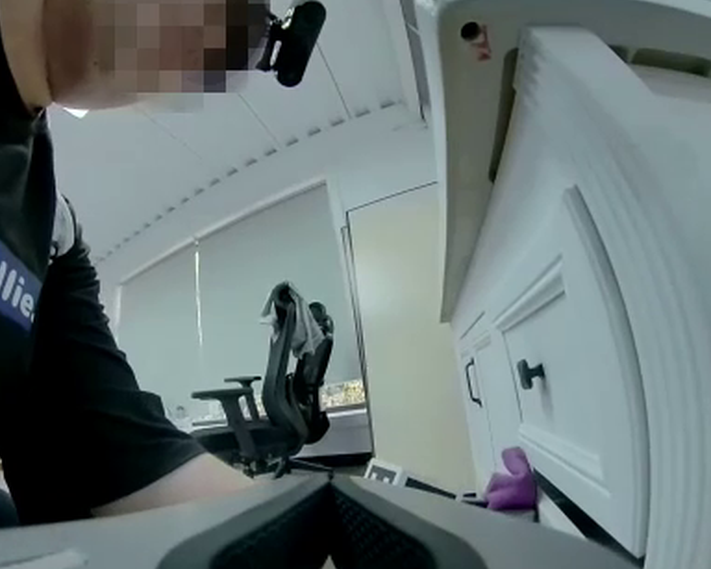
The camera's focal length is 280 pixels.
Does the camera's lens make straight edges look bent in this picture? Yes, the wide-angle view visibly curves straight edges, especially along the right side.
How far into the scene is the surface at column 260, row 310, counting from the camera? 268 cm
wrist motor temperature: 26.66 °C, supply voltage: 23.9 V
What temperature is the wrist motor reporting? The wrist motor is reporting 26.66 °C.
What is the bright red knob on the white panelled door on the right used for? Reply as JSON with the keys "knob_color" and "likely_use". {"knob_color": "black, not bright red", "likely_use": "pulling the door or drawer open"}
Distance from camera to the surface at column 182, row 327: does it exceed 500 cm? no
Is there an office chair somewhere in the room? Yes, there is.
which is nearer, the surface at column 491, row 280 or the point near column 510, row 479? the point near column 510, row 479
